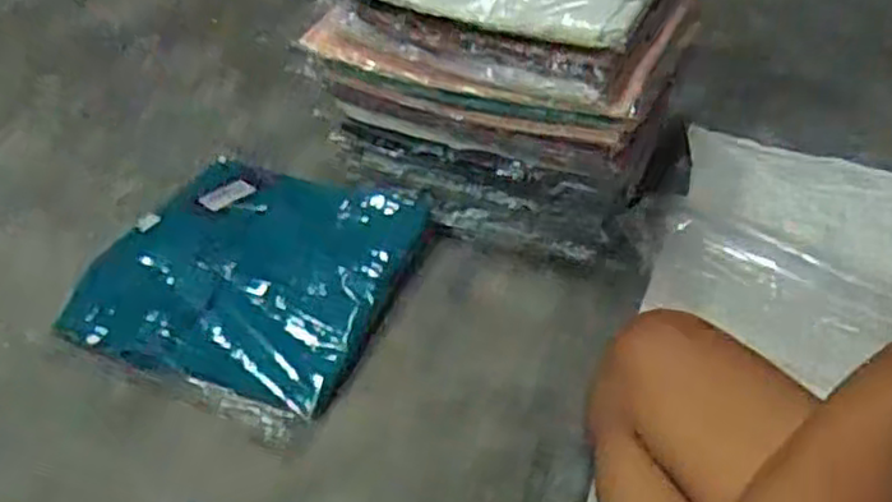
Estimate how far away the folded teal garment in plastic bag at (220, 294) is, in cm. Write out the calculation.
Opposite edges: (100, 253), (358, 365)
Physical span: about 26.3 cm
Span in pixels = sqrt((358 - 100)^2 + (365 - 253)^2) = 281 px
Focal length: about 840 px
Distance from the camera = focal length * physical span / span in pixels = 840 * 26.3 / 281 = 78.6 cm
